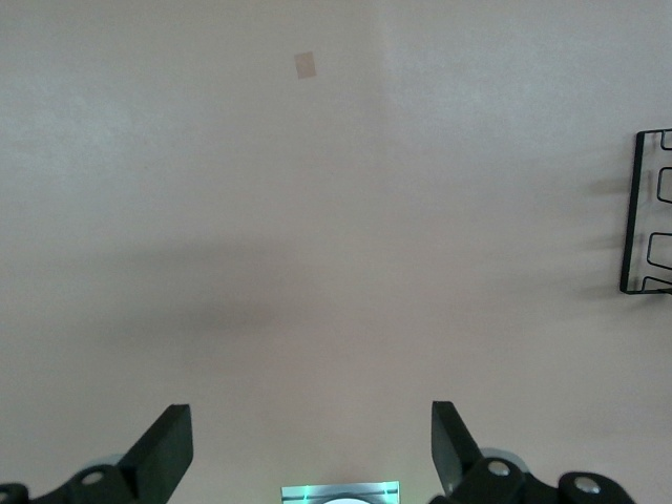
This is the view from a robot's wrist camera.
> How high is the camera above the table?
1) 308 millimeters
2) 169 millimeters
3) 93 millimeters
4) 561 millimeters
4
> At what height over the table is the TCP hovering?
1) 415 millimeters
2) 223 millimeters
1
